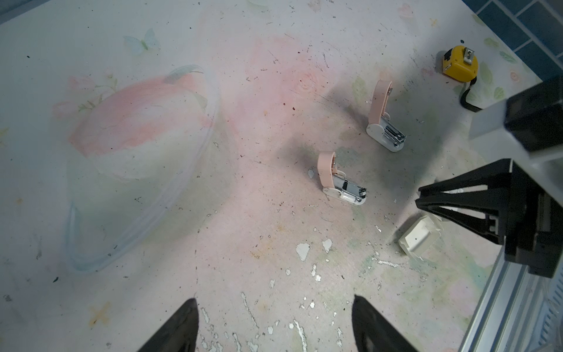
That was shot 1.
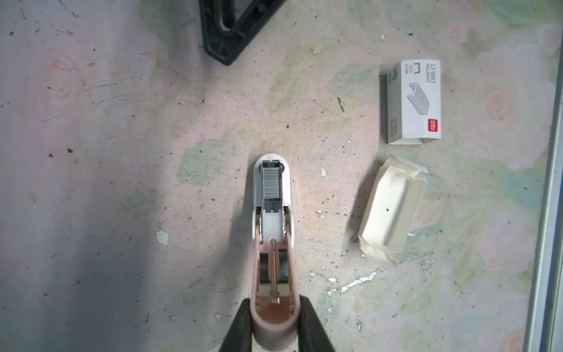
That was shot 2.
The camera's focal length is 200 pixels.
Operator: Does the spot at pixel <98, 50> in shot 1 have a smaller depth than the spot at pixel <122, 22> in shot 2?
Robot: No
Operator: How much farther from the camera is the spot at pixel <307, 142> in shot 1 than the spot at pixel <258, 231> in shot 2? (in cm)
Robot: 16.9 centimeters
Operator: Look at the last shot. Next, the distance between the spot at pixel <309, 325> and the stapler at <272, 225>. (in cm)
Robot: Approx. 6.0 centimeters
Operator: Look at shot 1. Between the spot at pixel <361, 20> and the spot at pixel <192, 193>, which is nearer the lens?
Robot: The spot at pixel <192, 193>
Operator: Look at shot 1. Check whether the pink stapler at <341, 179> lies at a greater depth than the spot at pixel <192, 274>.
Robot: Yes
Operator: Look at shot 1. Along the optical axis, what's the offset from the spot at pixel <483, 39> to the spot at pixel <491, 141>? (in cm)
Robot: Approx. -26.8 centimeters
